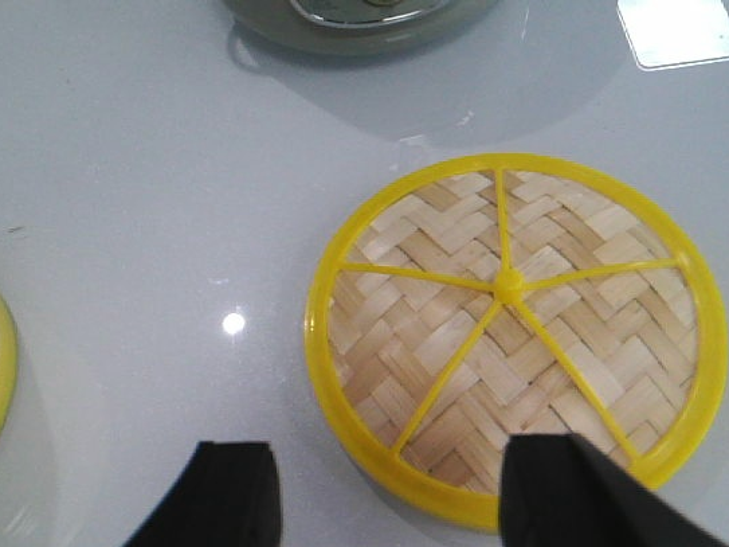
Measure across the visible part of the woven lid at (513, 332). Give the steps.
Physical size: about 21.5 cm
Opposite edges: (316, 386), (711, 280)
Size in the image = sqrt((711 - 316)^2 + (386 - 280)^2) = 409 px
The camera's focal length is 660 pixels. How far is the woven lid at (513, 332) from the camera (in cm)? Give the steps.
Depth = focal length * physical size / size in the image = 660 * 21.5 / 409 = 34.7 cm
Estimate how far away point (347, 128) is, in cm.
45.6
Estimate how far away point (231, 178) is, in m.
0.444
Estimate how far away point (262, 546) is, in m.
0.099
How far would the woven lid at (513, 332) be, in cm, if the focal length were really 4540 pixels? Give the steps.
Depth = focal length * physical size / size in the image = 4540 * 21.5 / 409 = 238.7 cm
